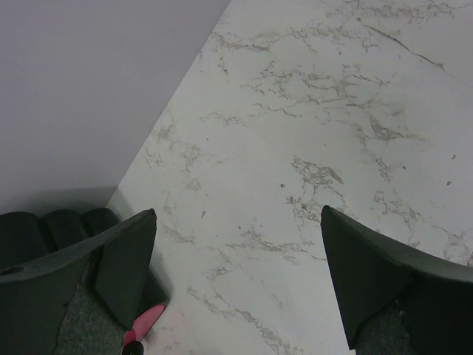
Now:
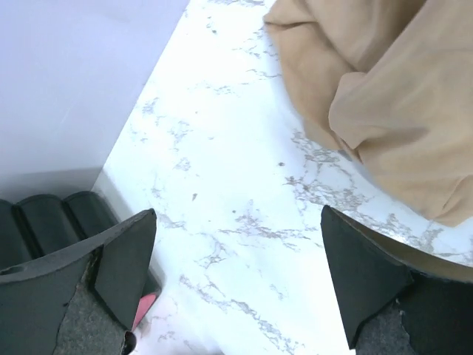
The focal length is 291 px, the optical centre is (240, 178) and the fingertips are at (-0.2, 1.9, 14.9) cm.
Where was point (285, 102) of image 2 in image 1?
[287, 133]
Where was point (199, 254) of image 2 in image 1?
[207, 267]
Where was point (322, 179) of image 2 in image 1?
[318, 199]
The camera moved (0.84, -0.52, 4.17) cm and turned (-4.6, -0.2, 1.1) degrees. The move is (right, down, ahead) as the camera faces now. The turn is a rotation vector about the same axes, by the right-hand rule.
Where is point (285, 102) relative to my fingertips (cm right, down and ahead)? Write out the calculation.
In image 1: (287, 133)
Lens distortion: small
Without the rotation = (287, 133) rotated by (4.6, 0.2, -1.1) degrees = (288, 108)
Disparity in y = 108 − 102 = 6 px, too small to triangulate
Depth by eye ≈ 29.1 cm
Right of the camera = (x − centre x) × depth / focal length = (285 − 240) × 29.1 / 291 = 4.5 cm
Down from the camera = (y − centre y) × depth / focal length = (102 − 178) × 29.1 / 291 = -7.6 cm
Offset = (right, down, depth) − fingertips = (4.5, -7.6, 29.1) − (-0.2, 1.9, 14.9) = (4.7, -9.5, 14.2) cm
Is that point where the fingertips would close? no
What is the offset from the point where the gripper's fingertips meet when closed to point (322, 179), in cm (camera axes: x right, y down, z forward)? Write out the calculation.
In image 1: (318, 199)
Lens distortion: small
Without the rotation = (318, 199) rotated by (4.6, 0.2, -1.1) degrees = (319, 174)
Disparity in y = 174 − 179 = -5 px, too small to triangulate
Depth by eye ≈ 27.3 cm
Right of the camera = (x − centre x) × depth / focal length = (322 − 240) × 27.3 / 291 = 7.7 cm
Down from the camera = (y − centre y) × depth / focal length = (179 − 178) × 27.3 / 291 = 0.1 cm
Offset = (right, down, depth) − fingertips = (7.7, 0.1, 27.3) − (-0.2, 1.9, 14.9) = (7.9, -1.8, 12.4) cm
Is that point where the fingertips would close? no
